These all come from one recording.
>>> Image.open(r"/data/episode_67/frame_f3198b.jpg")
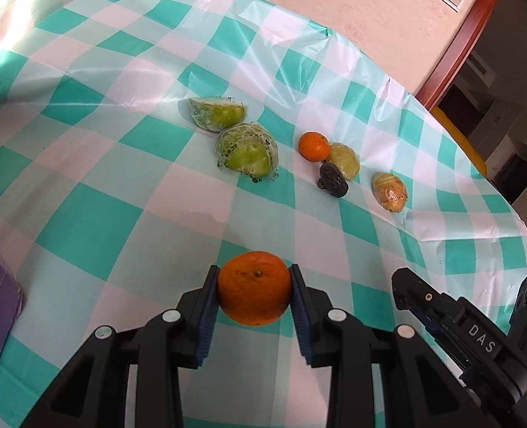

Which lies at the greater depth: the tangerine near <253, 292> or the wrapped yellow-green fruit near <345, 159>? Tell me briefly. The wrapped yellow-green fruit, I'd say.
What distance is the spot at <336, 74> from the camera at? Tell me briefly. The camera is 29.9 cm from the spot at <336, 74>.
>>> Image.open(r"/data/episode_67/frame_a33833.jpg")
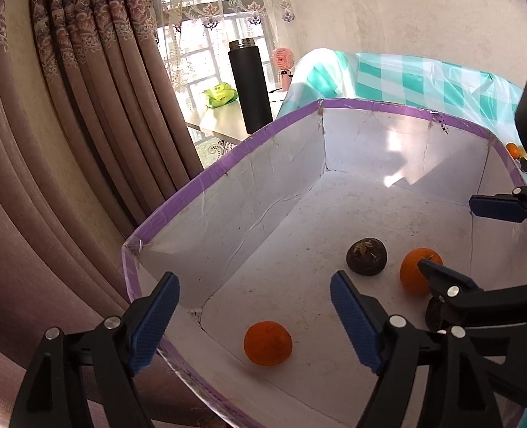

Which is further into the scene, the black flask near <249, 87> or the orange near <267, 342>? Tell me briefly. That would be the black flask.
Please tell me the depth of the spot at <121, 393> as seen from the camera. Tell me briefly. Estimated at 3.7 cm.
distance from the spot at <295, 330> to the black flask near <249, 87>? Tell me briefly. About 44.3 cm apart.
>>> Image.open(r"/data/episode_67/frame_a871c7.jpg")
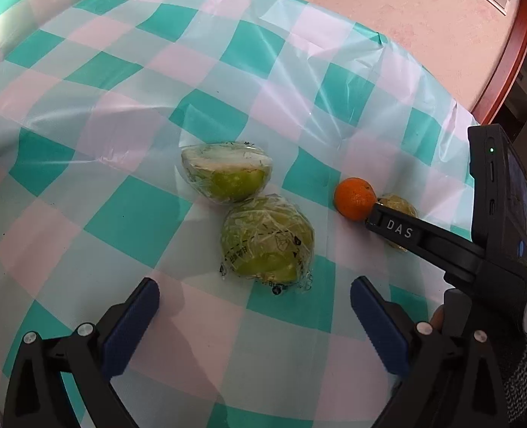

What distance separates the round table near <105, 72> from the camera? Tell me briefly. Somewhere near 13.9 cm.
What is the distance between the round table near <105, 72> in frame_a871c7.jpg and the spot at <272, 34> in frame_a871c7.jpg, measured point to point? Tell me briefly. Roughly 17.2 cm.
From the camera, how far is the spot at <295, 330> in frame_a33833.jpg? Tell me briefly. About 18.8 cm from the camera.
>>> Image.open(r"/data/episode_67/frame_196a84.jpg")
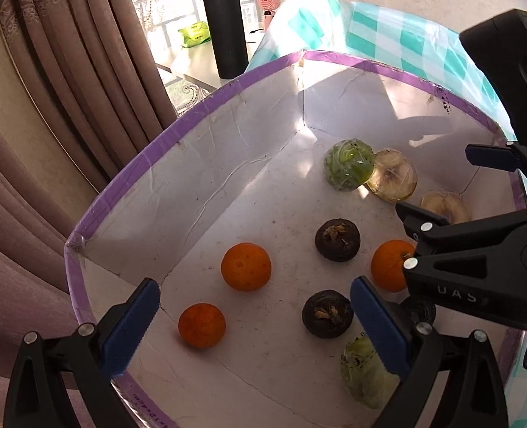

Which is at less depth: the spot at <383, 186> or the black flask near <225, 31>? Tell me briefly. The spot at <383, 186> is nearer the lens.
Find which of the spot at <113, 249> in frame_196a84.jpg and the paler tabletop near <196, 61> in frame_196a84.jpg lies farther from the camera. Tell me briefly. The paler tabletop near <196, 61> in frame_196a84.jpg is deeper.
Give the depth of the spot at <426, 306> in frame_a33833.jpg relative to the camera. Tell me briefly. The camera is 16.7 cm from the spot at <426, 306> in frame_a33833.jpg.
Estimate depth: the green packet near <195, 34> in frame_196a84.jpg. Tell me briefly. Looks like 63.3 cm.
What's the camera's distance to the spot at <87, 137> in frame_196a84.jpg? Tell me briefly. The spot at <87, 137> in frame_196a84.jpg sits about 50.9 cm away.
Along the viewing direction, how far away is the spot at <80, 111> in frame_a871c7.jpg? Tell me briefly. I'd say 12.1 cm.
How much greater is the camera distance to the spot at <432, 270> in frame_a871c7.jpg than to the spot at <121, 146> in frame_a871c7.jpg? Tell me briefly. About 5.6 cm further away.
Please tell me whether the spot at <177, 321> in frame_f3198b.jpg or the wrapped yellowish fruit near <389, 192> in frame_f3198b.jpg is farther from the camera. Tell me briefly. The wrapped yellowish fruit near <389, 192> in frame_f3198b.jpg is the farther one.
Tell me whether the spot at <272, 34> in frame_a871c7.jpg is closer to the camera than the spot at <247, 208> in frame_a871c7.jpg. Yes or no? no
